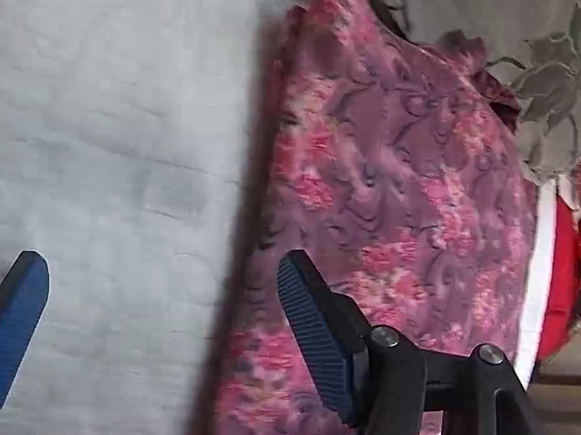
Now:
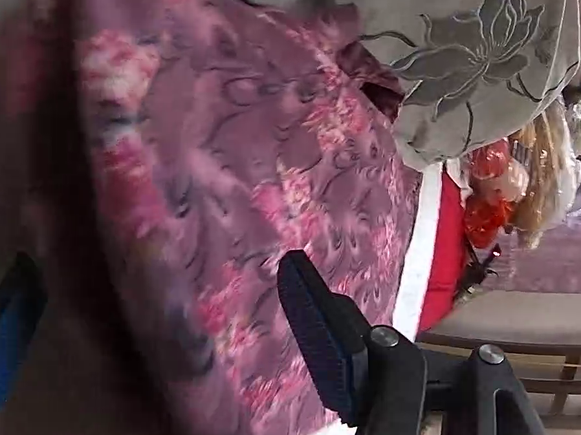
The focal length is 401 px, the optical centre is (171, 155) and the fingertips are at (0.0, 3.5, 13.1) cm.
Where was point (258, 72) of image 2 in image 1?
[424, 92]
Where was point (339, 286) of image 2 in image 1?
[485, 274]
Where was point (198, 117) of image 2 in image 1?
[387, 124]
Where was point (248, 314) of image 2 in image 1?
[422, 274]
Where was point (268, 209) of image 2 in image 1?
[433, 196]
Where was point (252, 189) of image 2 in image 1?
[421, 178]
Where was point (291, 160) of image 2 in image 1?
[449, 161]
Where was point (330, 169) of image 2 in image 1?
[474, 170]
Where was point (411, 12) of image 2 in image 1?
[518, 39]
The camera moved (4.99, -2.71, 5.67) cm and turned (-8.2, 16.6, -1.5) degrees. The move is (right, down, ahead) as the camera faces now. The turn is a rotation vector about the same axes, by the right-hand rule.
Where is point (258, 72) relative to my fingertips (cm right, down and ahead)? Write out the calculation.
Match in image 1: (424, 92)
Lens distortion: too large to triangulate
Estimated depth ≈ 16.7 cm
Right of the camera ≈ 3.8 cm
Down from the camera ≈ -3.6 cm
From the fingertips = (right, down, depth) - fingertips = (3.8, -3.6, 16.7) - (0.0, 3.5, 13.1) = (3.8, -7.1, 3.6) cm
Is that point where the fingertips would close? no
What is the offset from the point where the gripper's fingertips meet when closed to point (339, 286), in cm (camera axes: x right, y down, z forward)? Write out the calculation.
Match in image 1: (485, 274)
Lens distortion: too large to triangulate
Estimated depth ≈ 23.7 cm
Right of the camera ≈ 11.1 cm
Down from the camera ≈ 8.6 cm
From the fingertips = (right, down, depth) - fingertips = (11.1, 8.6, 23.7) - (0.0, 3.5, 13.1) = (11.1, 5.1, 10.6) cm
Is that point where the fingertips would close? no
